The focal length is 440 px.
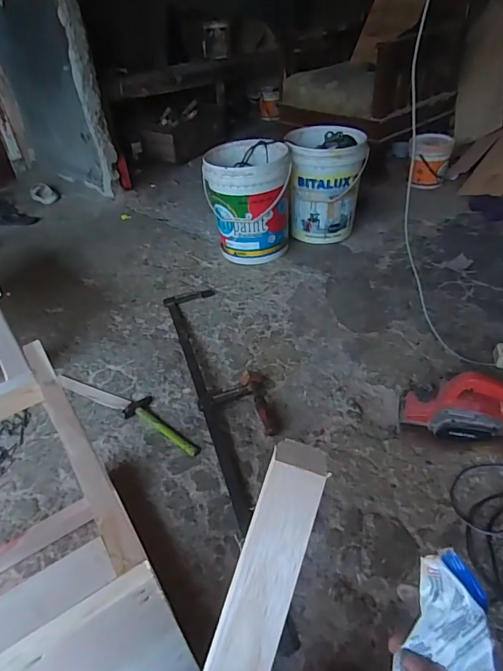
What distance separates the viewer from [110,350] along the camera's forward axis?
4.478 ft

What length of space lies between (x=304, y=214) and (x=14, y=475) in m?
1.273

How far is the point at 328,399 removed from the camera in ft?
3.764

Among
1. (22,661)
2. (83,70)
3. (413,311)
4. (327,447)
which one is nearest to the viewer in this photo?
(22,661)

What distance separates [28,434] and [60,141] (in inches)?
66.05

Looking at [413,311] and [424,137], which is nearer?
[413,311]

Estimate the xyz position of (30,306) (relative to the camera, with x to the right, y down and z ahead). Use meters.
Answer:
(-0.768, -0.103, 1.540)

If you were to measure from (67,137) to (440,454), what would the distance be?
2.159 meters

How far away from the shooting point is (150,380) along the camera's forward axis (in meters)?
1.251

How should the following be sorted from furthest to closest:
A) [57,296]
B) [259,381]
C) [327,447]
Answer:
[57,296], [259,381], [327,447]

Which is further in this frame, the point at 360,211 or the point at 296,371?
the point at 360,211

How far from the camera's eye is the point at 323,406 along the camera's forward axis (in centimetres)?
113.5

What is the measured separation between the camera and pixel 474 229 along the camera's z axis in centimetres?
170.9

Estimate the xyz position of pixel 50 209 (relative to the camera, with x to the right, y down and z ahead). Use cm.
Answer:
(-103.5, -64.6, 227.9)

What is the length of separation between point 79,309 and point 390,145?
163.0 centimetres

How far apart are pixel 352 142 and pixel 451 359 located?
820 millimetres

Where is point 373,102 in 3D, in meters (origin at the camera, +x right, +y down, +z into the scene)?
(0.536, -1.022, 1.947)

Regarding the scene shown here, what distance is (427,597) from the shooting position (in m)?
0.373

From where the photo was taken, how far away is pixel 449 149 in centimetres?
199.1

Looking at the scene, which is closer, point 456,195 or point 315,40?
point 456,195

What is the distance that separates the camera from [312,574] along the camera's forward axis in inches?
32.39

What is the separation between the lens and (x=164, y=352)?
134.5 centimetres

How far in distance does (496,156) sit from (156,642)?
217.8 cm
